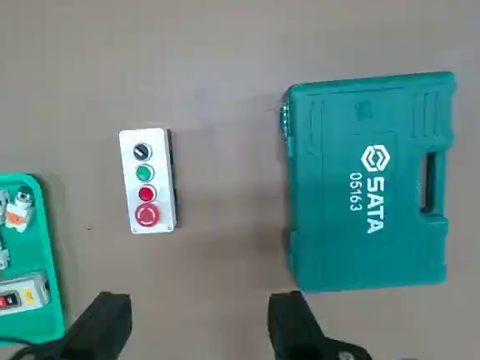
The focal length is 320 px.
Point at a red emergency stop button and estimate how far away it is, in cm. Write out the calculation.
Location: (146, 214)
Opposite edges: (147, 202), (147, 227)
Size in pixels = 227 − 202 = 25 px
Physical size ≈ 3.8 cm
Depth = focal length × physical size ÷ size in pixels = 320 × 3.8 ÷ 25 = 48.6 cm
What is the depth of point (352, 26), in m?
0.531
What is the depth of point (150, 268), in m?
0.621
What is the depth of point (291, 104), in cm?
50.0
